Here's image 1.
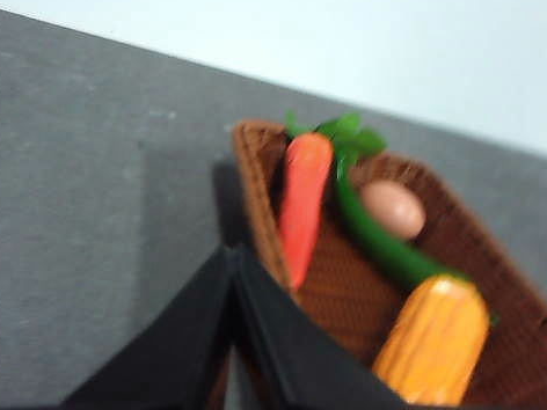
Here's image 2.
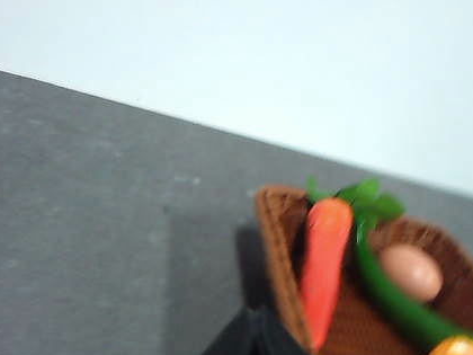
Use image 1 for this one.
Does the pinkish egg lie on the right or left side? right
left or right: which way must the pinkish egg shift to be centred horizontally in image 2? left
